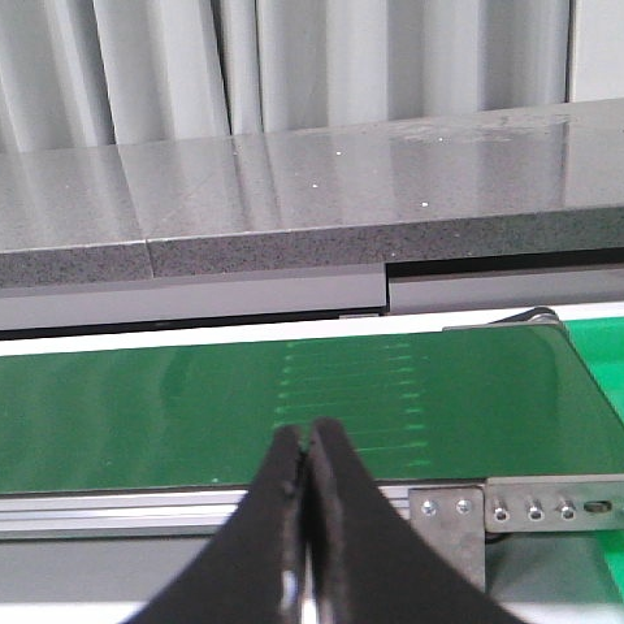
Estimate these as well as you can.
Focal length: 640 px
How far laterally do the gripper fingers have to travel to be aligned with the metal bracket near 449,512?
a: right 6.4 centimeters b: left 6.4 centimeters
a
Tell me the along-axis distance from the gripper's tips to the metal bracket near 449,512.
a: 14.5 centimeters b: 7.3 centimeters
a
